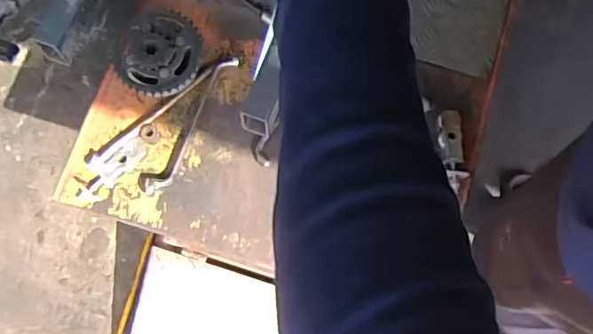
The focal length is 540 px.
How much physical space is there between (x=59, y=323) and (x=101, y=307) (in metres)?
0.098

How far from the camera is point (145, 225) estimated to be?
2.675 ft

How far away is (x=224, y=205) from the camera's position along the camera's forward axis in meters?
0.824

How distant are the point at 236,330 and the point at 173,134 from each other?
444 mm

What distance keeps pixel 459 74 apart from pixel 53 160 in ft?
3.022

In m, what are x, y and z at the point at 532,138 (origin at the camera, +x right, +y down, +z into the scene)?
(0.544, -0.067, 1.248)

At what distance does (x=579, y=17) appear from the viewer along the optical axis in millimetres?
1382

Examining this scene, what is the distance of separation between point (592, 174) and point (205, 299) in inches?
31.72

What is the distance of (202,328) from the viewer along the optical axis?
1080 millimetres

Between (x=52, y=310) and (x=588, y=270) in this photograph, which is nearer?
(x=588, y=270)

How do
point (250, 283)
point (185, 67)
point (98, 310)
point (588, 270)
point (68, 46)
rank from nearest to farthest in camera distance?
point (588, 270), point (68, 46), point (185, 67), point (250, 283), point (98, 310)

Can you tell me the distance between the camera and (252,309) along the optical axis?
1.059m

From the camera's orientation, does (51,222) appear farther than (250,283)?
Yes

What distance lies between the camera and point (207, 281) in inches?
41.46

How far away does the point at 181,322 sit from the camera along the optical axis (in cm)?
108.0

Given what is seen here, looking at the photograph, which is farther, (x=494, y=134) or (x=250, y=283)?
(x=494, y=134)

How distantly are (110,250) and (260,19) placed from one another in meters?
0.655

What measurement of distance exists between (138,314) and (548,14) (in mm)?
1225

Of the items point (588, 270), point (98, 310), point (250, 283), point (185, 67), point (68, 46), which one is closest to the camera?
point (588, 270)

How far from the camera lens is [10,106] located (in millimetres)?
1292

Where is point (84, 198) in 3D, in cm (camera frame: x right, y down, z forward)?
(-31.7, 4.7, 80.9)

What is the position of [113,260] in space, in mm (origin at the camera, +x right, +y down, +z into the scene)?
(-413, 211, 1219)

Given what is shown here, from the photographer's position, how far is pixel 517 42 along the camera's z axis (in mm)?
1354
